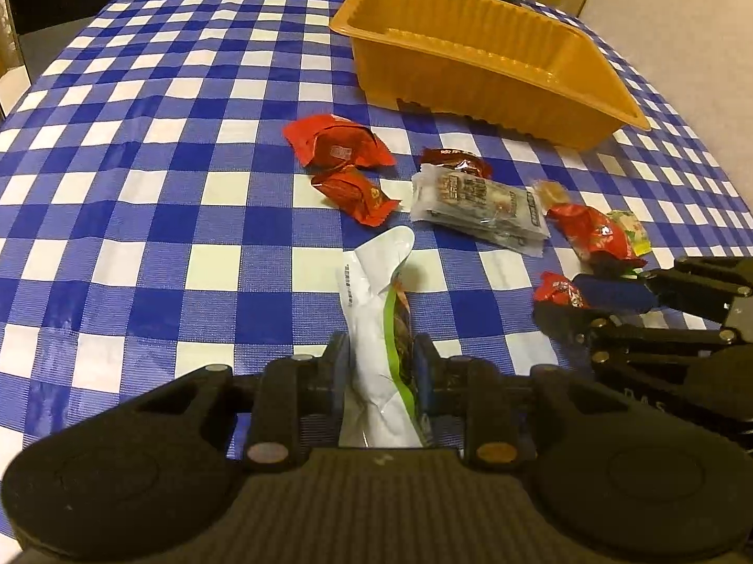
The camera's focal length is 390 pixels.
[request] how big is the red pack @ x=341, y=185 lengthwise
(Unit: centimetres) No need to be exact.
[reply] Roughly 5 centimetres at its longest.
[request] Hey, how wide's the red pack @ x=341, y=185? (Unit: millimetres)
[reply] Probably around 23 millimetres.
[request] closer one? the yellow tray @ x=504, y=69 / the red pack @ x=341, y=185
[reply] Closer: the red pack
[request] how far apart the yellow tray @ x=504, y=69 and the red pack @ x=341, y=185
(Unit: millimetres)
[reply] The distance is about 152 millimetres.
